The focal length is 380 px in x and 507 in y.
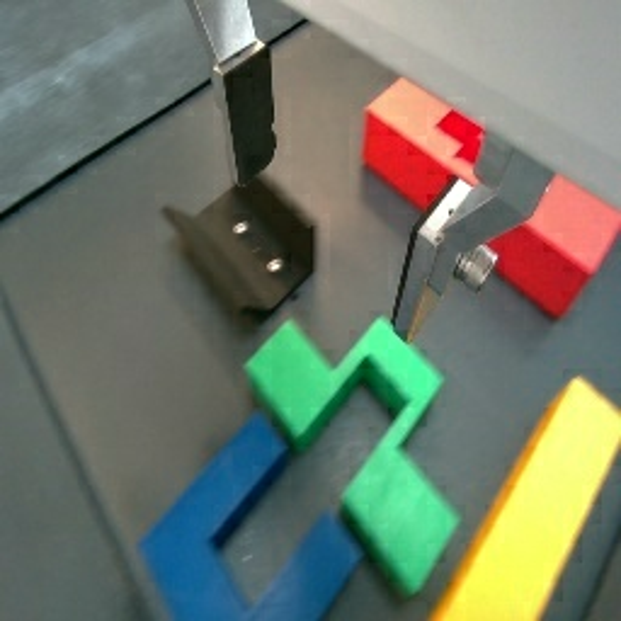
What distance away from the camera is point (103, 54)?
17.11 inches

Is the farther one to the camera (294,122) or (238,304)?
(294,122)

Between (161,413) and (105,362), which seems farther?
(105,362)

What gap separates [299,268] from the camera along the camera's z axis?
1.171ft

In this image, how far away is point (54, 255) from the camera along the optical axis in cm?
37.5

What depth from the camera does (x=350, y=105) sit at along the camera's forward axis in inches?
18.73

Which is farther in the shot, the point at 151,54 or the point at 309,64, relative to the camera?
the point at 309,64

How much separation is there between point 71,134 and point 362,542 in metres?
0.433

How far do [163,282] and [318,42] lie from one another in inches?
14.12

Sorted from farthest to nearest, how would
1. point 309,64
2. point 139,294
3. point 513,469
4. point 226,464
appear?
point 309,64 → point 139,294 → point 513,469 → point 226,464

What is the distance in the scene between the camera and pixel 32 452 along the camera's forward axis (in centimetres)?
26.8

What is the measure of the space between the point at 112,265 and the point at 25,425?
13.5cm

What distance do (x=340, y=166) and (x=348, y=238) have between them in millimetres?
83

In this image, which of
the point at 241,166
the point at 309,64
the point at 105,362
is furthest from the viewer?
the point at 309,64

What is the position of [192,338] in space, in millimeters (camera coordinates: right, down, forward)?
(-98, 19, 333)

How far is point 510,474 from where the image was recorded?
27.5 centimetres

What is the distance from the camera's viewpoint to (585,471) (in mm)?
244

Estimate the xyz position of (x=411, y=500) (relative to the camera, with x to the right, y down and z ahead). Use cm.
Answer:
(7.0, 9.3, 24.4)

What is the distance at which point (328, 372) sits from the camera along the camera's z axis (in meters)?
0.284

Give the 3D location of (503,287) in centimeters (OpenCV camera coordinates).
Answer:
(18.7, -1.6, 35.2)

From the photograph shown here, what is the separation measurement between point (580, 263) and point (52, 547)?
0.405 metres

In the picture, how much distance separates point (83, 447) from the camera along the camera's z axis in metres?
0.292

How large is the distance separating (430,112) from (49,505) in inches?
16.04
